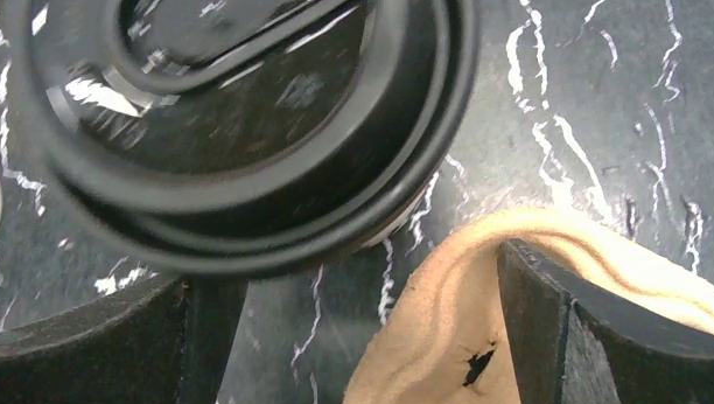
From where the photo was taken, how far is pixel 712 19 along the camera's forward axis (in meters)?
0.187

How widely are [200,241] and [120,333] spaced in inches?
0.76

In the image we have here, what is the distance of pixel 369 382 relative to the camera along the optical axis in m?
0.148

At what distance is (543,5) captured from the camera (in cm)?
20.0

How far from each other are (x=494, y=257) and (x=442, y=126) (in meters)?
0.072

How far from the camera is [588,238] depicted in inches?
5.26

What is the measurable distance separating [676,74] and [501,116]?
2.76 inches

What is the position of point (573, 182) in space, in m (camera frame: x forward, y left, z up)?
(0.186, -0.082, 0.007)

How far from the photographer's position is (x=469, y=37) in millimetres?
90

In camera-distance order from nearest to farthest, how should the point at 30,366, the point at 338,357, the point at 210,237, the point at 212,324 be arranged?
the point at 30,366 → the point at 210,237 → the point at 212,324 → the point at 338,357

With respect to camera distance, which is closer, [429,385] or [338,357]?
[429,385]

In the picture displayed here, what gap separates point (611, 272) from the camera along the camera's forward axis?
0.430 ft

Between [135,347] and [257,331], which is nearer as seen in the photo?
[135,347]

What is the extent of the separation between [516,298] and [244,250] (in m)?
0.073

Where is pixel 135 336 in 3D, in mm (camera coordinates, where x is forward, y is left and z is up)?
(89, 37, -23)

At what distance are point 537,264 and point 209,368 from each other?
8.2 cm

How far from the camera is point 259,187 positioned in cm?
7.6

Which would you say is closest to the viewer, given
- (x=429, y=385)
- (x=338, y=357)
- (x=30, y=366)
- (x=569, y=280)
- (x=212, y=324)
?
(x=30, y=366)

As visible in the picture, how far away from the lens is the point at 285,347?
19.4 cm

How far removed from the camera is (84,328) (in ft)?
0.276

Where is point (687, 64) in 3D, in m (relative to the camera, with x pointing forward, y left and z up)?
(0.186, -0.129, 0.054)

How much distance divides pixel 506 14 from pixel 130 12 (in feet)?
0.512

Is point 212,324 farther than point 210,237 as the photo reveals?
Yes
